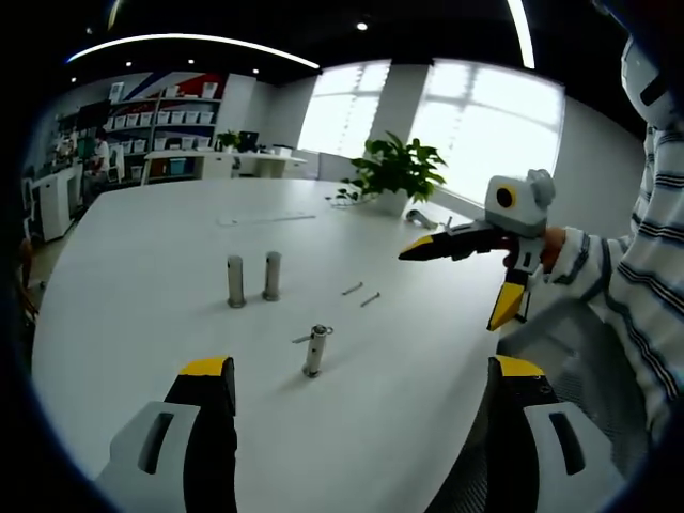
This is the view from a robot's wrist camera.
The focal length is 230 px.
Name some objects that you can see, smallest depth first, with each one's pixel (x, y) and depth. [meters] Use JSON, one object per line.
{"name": "silver metal cylinder", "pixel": [316, 342], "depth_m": 0.180}
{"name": "silver metal cylinder", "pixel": [235, 296], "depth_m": 0.251}
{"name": "silver metal cylinder", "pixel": [270, 293], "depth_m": 0.286}
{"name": "green potted plant", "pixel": [393, 172], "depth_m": 0.879}
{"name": "white desk", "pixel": [214, 165], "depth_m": 2.166}
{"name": "green potted plant", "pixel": [229, 141], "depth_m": 2.482}
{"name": "white storage bin", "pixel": [187, 142], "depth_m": 3.170}

